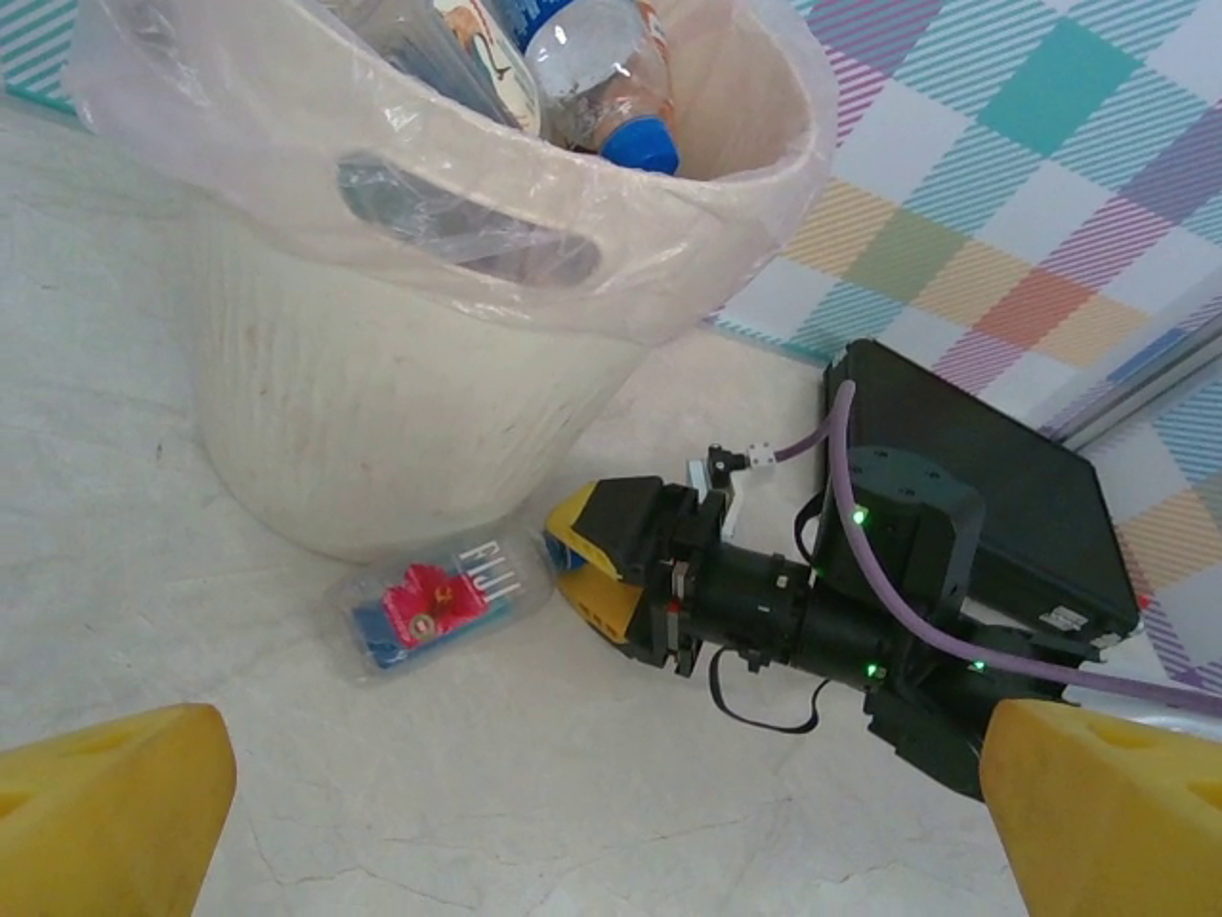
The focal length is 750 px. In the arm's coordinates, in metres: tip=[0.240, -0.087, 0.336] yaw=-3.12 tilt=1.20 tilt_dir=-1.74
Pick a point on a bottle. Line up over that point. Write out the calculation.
Bottle: pixel (596, 52)
Spot straight below the gripper: below the image
Gap right in the image: about 0.014 m
Gap up in the image: about 0.300 m
Image right, in the arm's axes = (cos(yaw), sin(yaw)) = (cos(-3.12), sin(-3.12)) = (-1.000, -0.022)
Image up, in the arm's axes = (-sin(yaw), cos(yaw)) = (0.022, -1.000)
Move = gap right * image right + gap up * image up = 0.014 * (-1.000, -0.022) + 0.300 * (0.022, -1.000) = (-0.007, -0.300) m
Goal = tip + move = (0.240, -0.087) + (-0.007, -0.300) = (0.233, -0.387) m
Length of the move = sqrt((-0.007)^2 + (-0.300)^2) = 0.300 m
Lined up before the move (within 0.02 m)? 0.300 >= 0.02, so no
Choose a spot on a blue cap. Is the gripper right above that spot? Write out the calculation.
Blue cap: pixel (642, 144)
Spot straight below the gripper: below the image
Gap right in the image: about 0.043 m
Gap up in the image: about 0.270 m
Image right, in the arm's axes = (cos(yaw), sin(yaw)) = (cos(-3.12), sin(-3.12)) = (-1.000, -0.022)
Image up, in the arm's axes = (-sin(yaw), cos(yaw)) = (0.022, -1.000)
Move = gap right * image right + gap up * image up = 0.043 * (-1.000, -0.022) + 0.270 * (0.022, -1.000) = (-0.037, -0.271) m
Goal = tip + move = (0.240, -0.087) + (-0.037, -0.271) = (0.203, -0.358) m
Length of the move = sqrt((-0.037)^2 + (-0.271)^2) = 0.274 m
Lined up (within 0.02 m)? 0.274 >= 0.02, so no
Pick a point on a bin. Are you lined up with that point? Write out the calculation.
Bin: pixel (392, 392)
Spot straight below the gripper: below the image
Gap right in the image: about -0.024 m
Gap up in the image: about 0.188 m
Image right, in the arm's axes = (cos(yaw), sin(yaw)) = (cos(-3.12), sin(-3.12)) = (-1.000, -0.022)
Image up, in the arm's axes = (-sin(yaw), cos(yaw)) = (0.022, -1.000)
Move = gap right * image right + gap up * image up = -0.024 * (-1.000, -0.022) + 0.188 * (0.022, -1.000) = (0.028, -0.187) m
Goal = tip + move = (0.240, -0.087) + (0.028, -0.187) = (0.268, -0.274) m
Length of the move = sqrt(0.028^2 + (-0.187)^2) = 0.189 m
Lined up (within 0.02 m)? 0.189 >= 0.02, so no
